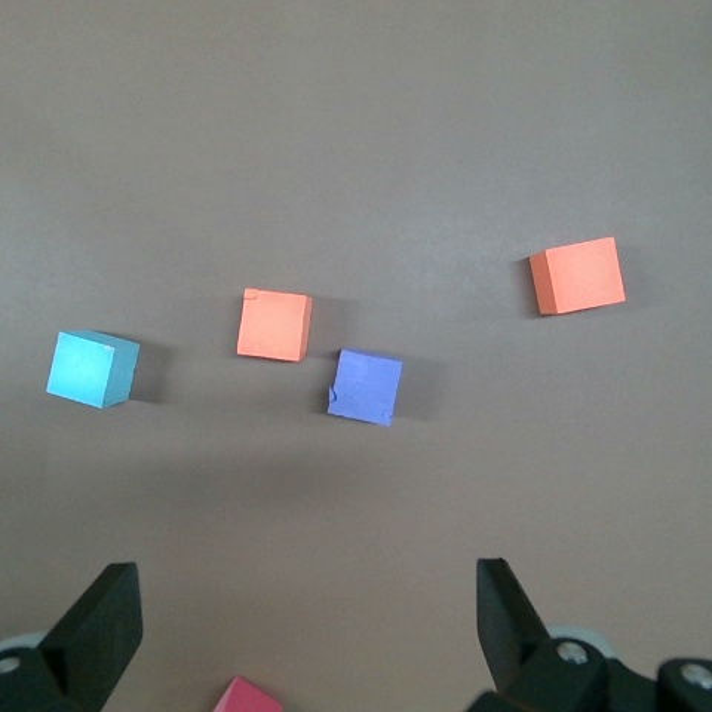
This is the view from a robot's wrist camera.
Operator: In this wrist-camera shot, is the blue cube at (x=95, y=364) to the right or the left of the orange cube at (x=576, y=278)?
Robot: left
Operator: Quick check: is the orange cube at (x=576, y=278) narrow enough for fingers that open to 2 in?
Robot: nope
